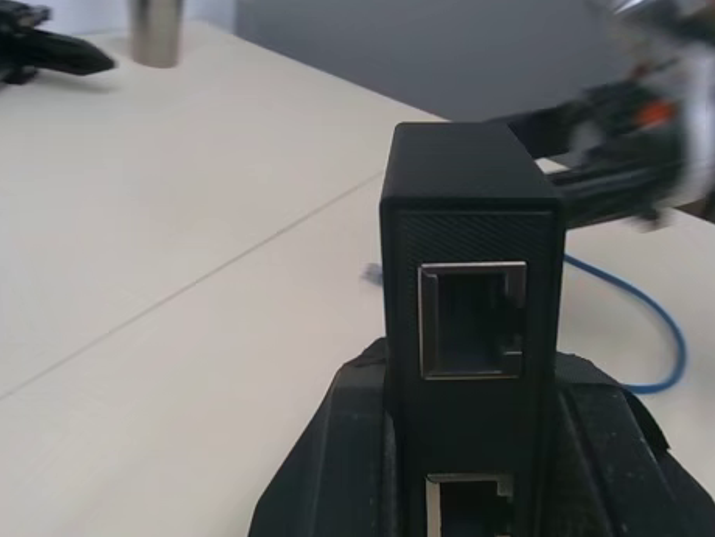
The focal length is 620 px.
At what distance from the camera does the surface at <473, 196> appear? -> 7.0 centimeters
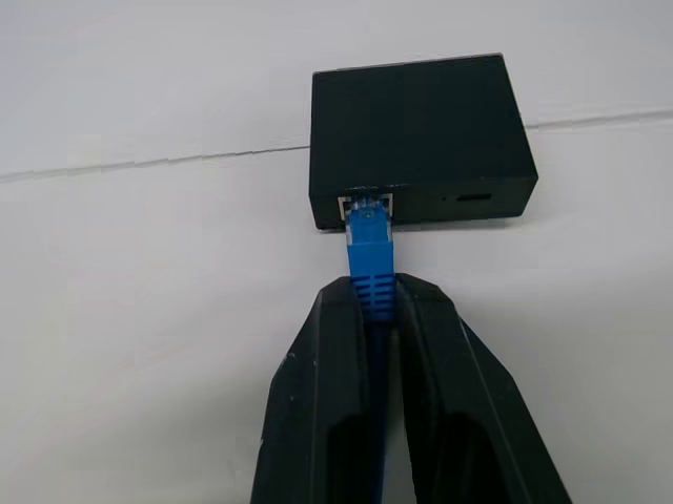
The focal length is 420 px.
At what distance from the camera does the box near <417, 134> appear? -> 10.3 centimeters
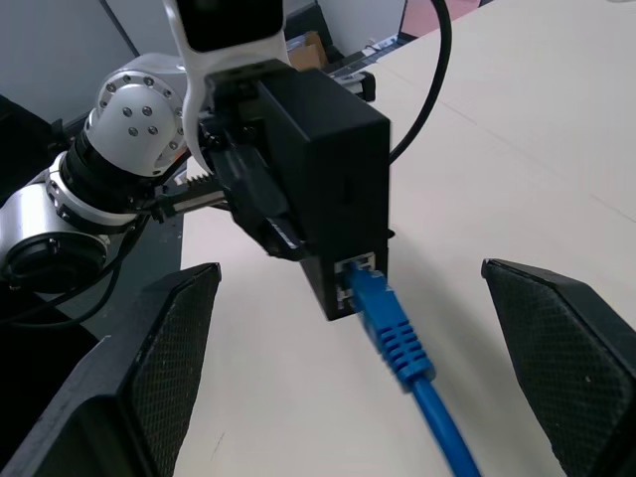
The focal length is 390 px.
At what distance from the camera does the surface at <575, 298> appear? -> 7.1 centimeters
